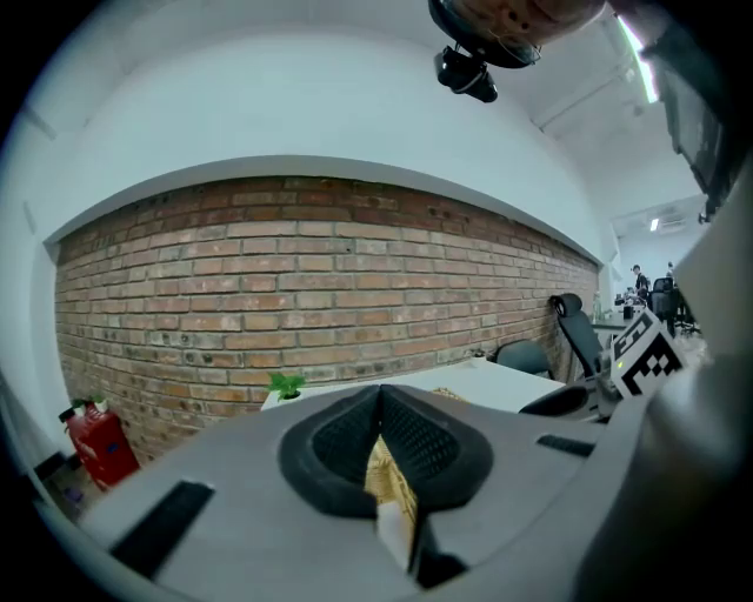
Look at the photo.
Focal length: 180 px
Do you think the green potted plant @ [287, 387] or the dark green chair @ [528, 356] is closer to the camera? the green potted plant
